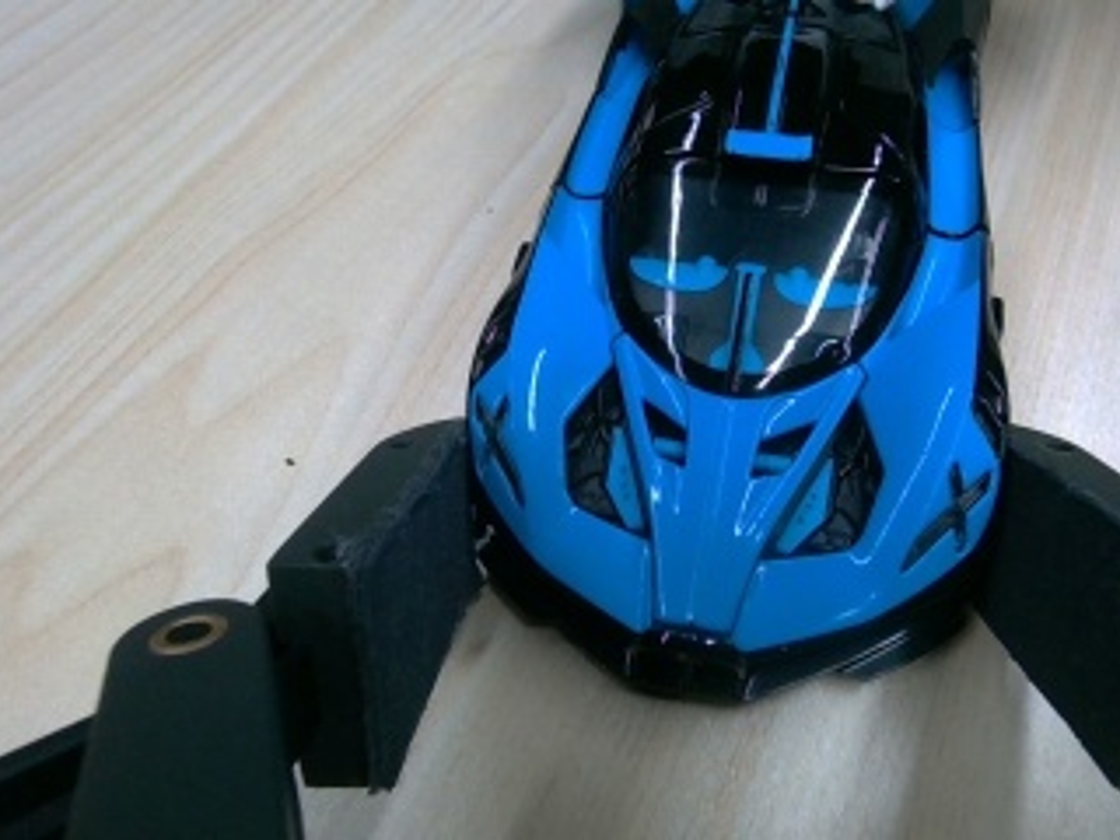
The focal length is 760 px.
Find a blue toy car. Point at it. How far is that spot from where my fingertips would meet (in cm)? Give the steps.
Where the fingertips would meet: at (715, 470), depth ≈ 11.4 cm
Blue toy car: at (736, 411), depth ≈ 8.4 cm
Ahead = object depth - fingertip depth = 8.4 - 11.4 = -3.0 cm
Right of the fingertips ≈ 0.0 cm
Down from the fingertips ≈ -0.8 cm
Distance = √(ahead² + right² + down²) = √((-3.0)² + 0.0² + (-0.8)²) = 3.1 cm
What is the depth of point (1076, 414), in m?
0.117
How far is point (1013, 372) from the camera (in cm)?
12.1
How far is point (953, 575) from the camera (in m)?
0.079
